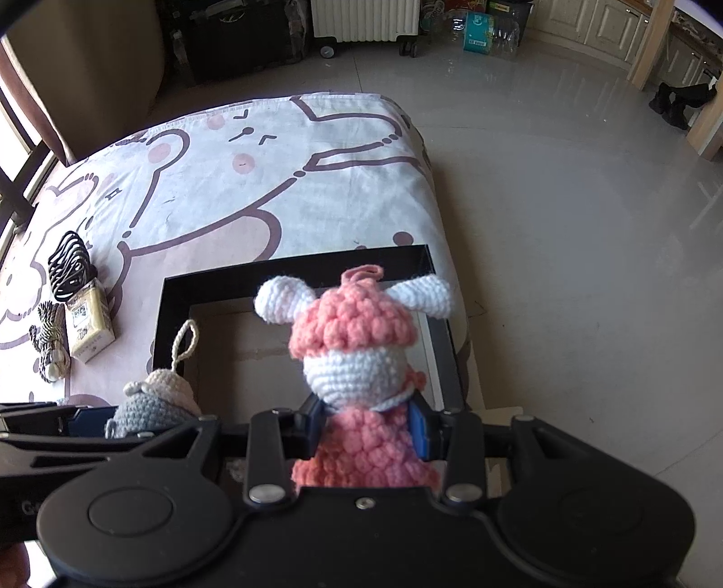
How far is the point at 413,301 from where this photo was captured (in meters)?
0.138

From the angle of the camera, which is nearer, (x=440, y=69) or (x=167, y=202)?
(x=167, y=202)

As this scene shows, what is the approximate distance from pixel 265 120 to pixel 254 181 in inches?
5.49

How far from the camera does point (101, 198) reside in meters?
0.373

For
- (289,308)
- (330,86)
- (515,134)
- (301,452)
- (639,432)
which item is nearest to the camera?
(301,452)

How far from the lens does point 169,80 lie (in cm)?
86.1

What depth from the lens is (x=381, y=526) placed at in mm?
49

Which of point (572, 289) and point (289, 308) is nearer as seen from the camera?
point (289, 308)

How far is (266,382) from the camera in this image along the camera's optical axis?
257mm

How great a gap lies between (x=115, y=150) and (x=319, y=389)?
24.14 inches

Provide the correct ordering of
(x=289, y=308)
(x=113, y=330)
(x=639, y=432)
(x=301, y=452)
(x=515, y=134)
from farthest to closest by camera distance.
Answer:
1. (x=515, y=134)
2. (x=639, y=432)
3. (x=113, y=330)
4. (x=289, y=308)
5. (x=301, y=452)

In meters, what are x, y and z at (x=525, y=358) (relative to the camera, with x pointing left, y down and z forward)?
(-0.229, 0.064, 0.449)

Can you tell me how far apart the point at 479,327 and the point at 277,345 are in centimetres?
31.0

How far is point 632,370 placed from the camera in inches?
17.05

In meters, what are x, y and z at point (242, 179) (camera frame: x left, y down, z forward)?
(0.150, -0.161, 0.363)

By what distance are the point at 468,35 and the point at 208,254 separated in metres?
1.202

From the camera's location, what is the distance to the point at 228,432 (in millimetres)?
86

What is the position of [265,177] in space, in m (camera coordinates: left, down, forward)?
(0.121, -0.161, 0.363)

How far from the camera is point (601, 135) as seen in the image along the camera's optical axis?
73.6 cm

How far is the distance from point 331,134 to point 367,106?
86 mm

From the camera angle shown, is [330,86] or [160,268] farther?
[330,86]

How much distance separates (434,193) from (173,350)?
0.335 m

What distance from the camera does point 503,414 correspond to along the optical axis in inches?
10.63
